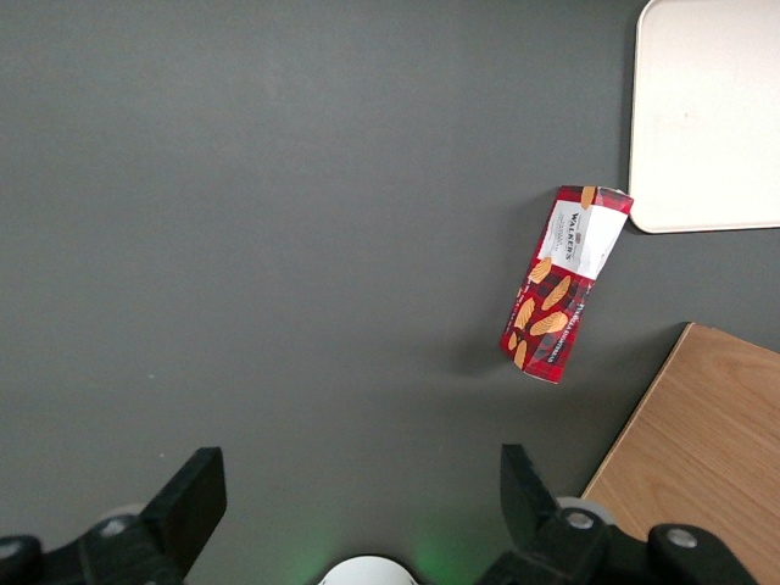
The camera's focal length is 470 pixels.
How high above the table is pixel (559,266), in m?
It's 0.057 metres up.
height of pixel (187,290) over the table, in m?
It's 0.000 metres up.
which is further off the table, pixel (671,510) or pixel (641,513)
It's pixel (671,510).
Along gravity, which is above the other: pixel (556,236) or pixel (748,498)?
Pixel (748,498) is higher.
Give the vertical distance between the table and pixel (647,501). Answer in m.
It's 0.108 metres up.
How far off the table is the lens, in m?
The camera is at 0.579 metres.
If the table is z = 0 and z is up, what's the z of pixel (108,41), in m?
Its height is 0.000 metres.
